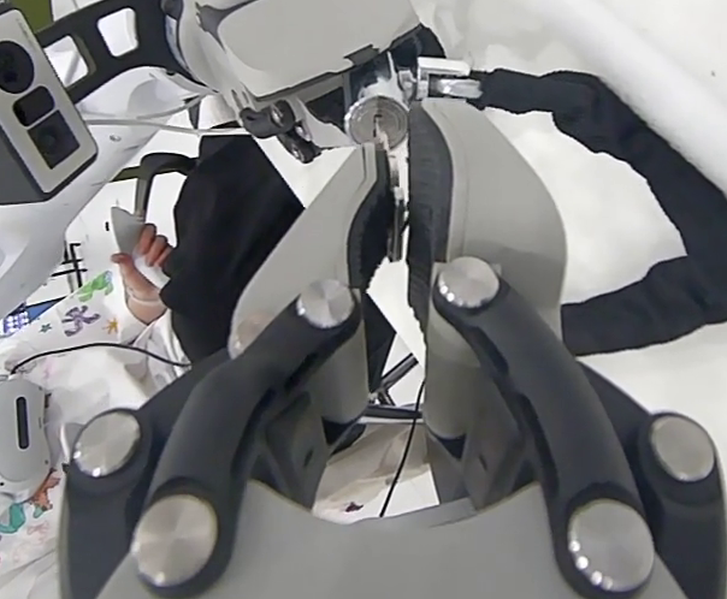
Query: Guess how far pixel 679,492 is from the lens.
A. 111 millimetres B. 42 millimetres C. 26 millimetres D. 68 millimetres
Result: D. 68 millimetres
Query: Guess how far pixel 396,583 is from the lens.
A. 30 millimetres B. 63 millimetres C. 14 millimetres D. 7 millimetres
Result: B. 63 millimetres
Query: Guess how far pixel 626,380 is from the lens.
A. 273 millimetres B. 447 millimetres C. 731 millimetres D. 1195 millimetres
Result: A. 273 millimetres
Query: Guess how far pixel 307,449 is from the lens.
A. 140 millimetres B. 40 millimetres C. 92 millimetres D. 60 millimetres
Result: C. 92 millimetres
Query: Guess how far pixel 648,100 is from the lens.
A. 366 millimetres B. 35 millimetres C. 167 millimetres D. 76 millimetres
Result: C. 167 millimetres
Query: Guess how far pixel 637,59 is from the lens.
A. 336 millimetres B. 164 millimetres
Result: B. 164 millimetres
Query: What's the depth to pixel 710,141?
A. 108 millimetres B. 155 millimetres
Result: B. 155 millimetres
